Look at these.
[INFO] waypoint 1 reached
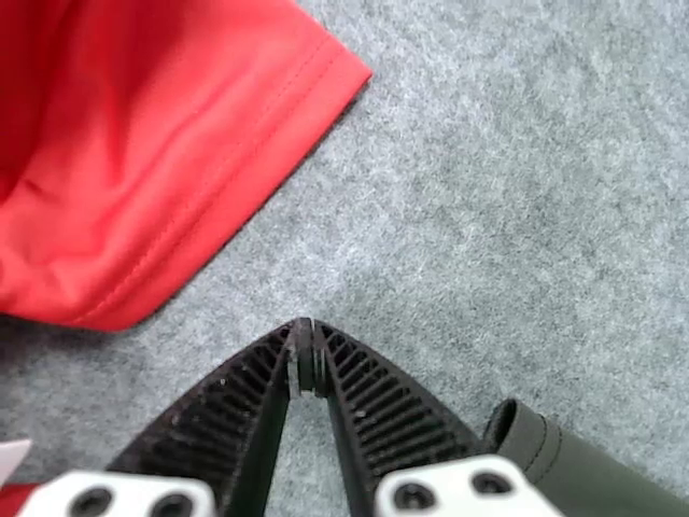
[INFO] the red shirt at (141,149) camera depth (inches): 5.7
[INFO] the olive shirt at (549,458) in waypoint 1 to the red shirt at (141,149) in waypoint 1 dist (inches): 6.3
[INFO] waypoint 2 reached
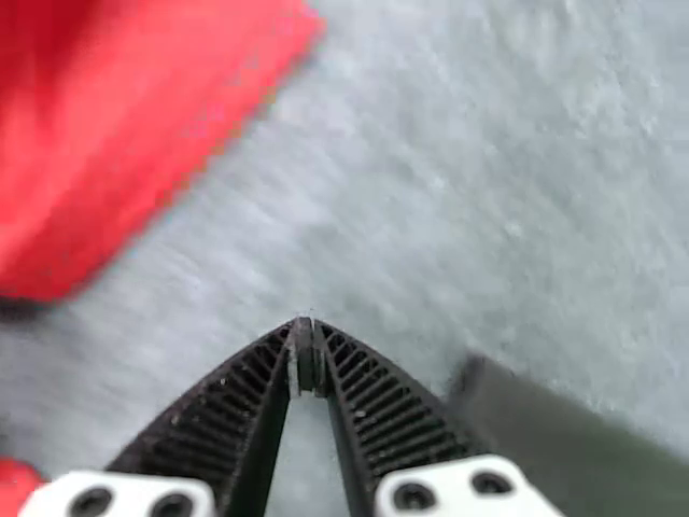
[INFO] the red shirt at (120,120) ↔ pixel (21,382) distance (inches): 3.1
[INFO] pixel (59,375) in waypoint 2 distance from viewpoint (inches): 5.6
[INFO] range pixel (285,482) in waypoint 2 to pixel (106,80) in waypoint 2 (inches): 5.1
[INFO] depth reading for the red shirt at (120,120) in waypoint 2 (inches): 5.3
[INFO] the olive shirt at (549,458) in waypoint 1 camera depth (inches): 6.3
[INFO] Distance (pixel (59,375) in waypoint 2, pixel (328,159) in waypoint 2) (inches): 4.0
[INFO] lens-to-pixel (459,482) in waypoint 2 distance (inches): 2.9
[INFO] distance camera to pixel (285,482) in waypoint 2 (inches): 5.9
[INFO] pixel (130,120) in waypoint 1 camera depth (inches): 5.7
